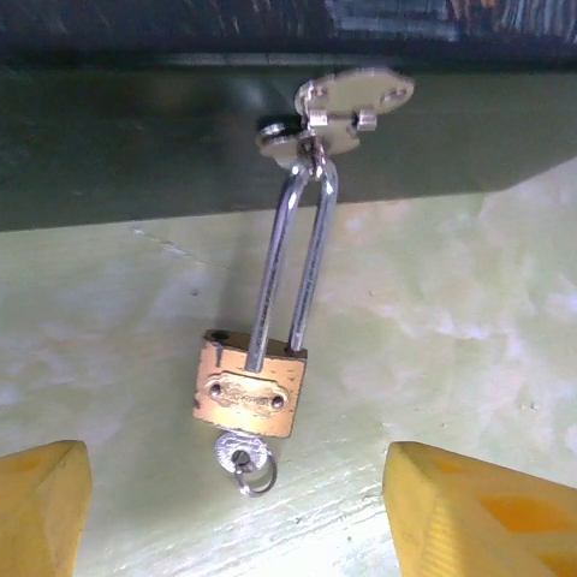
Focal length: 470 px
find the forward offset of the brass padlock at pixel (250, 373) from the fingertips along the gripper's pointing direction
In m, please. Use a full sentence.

Along where the gripper points, the separation between its tips and the brass padlock at pixel (250, 373) is 0.034 m.

